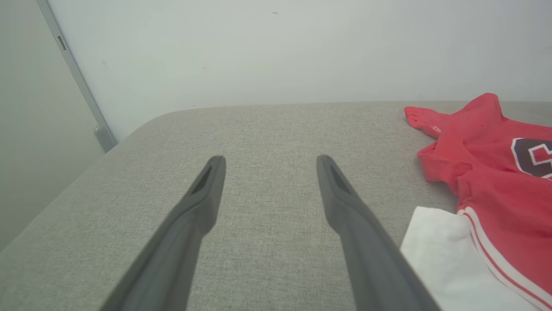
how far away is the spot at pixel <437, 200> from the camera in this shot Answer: 23.0 cm, roughly.
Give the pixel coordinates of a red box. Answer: I don't see the red box anywhere in the frame.
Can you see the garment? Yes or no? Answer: Yes
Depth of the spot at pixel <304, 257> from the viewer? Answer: I'd say 20.1 cm.
